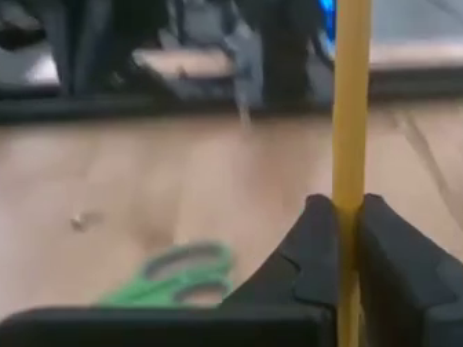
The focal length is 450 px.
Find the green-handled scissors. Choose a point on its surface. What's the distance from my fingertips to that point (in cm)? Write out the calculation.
Where the fingertips would meet: pixel (342, 229), depth ≈ 10.9 cm
Green-handled scissors: pixel (199, 276), depth ≈ 32.0 cm
Ahead = object depth − fingertip depth = 32.0 − 10.9 = 21.1 cm
Right of the fingertips ≈ -8.2 cm
Down from the fingertips ≈ 7.0 cm
Distance = √(ahead² + right² + down²) = √(21.1² + (-8.2)² + 7.0²) = 23.7 cm
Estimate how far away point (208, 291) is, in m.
0.316
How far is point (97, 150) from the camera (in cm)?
46.5
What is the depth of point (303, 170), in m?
0.439
